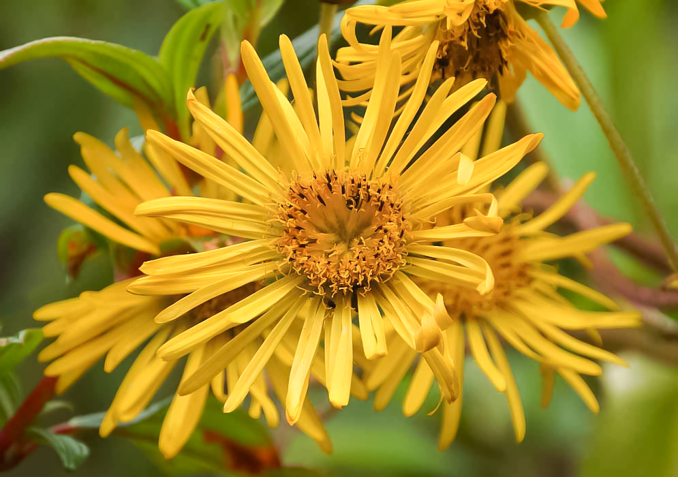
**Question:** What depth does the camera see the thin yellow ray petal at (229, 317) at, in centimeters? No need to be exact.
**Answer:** Estimated at 12 cm.

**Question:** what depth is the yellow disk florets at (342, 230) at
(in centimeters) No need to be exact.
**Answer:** 13 cm from the camera.

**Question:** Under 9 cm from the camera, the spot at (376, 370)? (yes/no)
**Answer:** no

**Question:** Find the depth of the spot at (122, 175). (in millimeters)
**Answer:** About 140 mm.

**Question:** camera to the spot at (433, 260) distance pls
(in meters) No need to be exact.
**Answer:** It's about 0.12 m away.

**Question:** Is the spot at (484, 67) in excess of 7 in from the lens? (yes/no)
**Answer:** no

